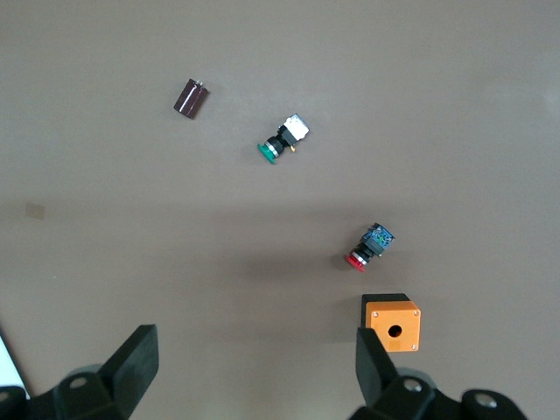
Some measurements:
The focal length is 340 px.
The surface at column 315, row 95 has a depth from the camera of 52.2 centimeters.
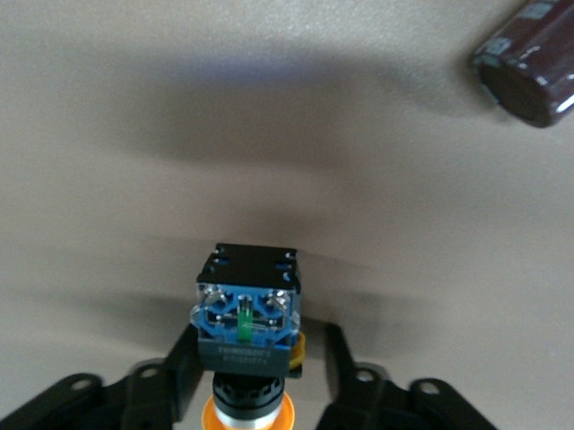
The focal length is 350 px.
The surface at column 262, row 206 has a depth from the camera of 13.1 centimeters.
